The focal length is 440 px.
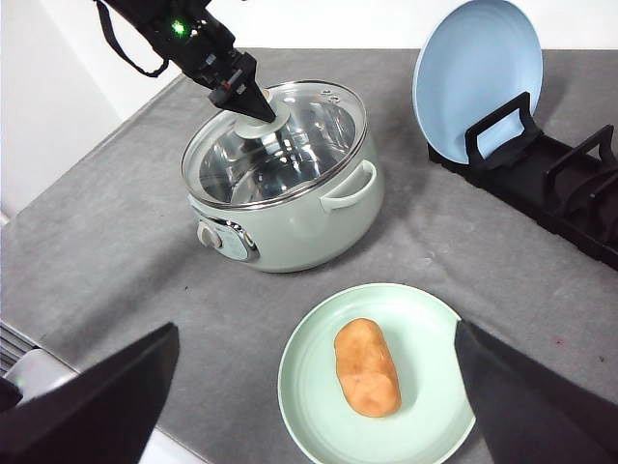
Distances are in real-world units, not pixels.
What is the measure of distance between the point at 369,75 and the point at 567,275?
0.53 meters

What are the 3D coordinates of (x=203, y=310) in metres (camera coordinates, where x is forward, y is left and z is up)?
(0.569, 0.149, -0.104)

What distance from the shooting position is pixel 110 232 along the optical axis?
28.86 inches

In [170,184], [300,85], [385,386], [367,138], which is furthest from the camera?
[170,184]

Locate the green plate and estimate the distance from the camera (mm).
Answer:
(309, 388), 452 mm

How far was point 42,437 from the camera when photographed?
0.231ft

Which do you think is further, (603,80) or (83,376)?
(603,80)

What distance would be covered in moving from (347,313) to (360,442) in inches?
5.32

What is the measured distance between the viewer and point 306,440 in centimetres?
40.9

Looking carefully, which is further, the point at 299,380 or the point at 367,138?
the point at 367,138

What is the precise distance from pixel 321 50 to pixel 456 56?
0.48 metres

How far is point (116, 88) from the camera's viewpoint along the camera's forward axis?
1.53m

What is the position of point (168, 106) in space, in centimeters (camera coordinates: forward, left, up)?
(98.6, 33.5, 27.8)

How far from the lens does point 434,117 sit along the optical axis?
55.7 cm

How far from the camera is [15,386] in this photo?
56.6 cm

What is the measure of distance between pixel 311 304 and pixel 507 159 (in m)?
0.32

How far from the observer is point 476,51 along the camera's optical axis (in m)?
0.56

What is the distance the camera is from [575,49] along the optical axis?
2.357 ft
